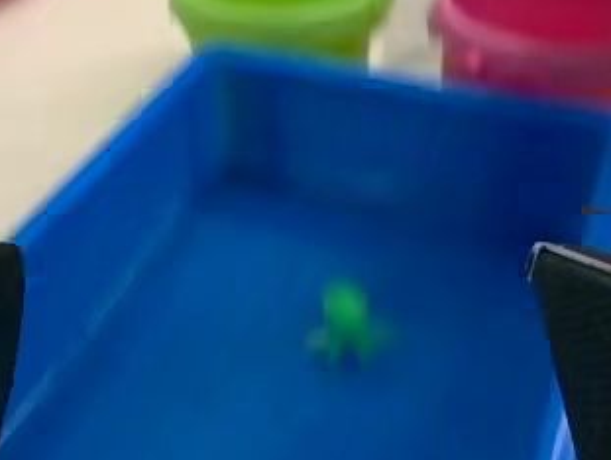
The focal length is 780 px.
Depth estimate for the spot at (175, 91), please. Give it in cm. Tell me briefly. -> The spot at (175, 91) has a depth from the camera of 32.3 cm.
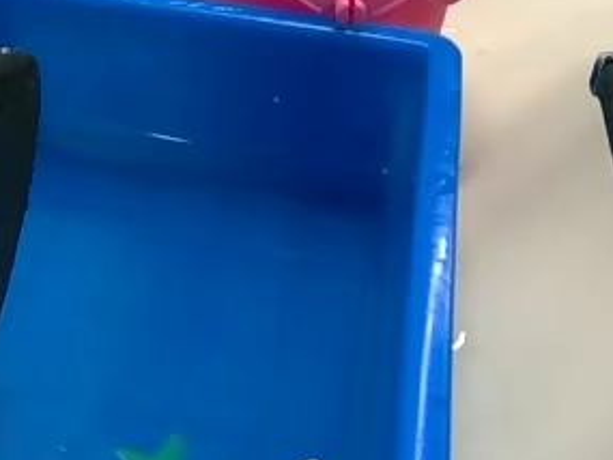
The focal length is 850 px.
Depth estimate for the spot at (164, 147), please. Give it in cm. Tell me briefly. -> The spot at (164, 147) has a depth from the camera of 29.2 cm.
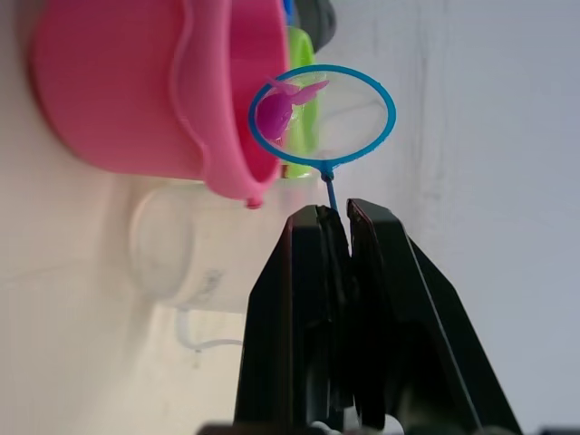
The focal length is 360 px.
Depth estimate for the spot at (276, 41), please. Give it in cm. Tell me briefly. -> The spot at (276, 41) has a depth from the camera of 19.0 cm.
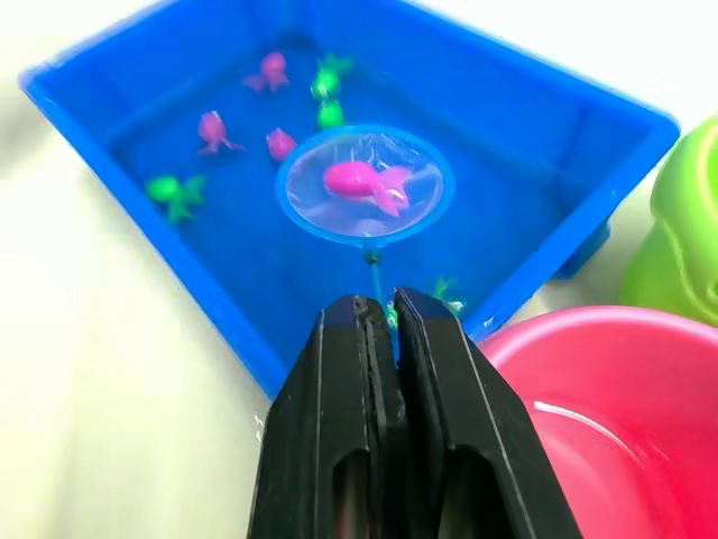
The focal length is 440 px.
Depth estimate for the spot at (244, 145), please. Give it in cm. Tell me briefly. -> The spot at (244, 145) has a depth from the camera of 27.7 cm.
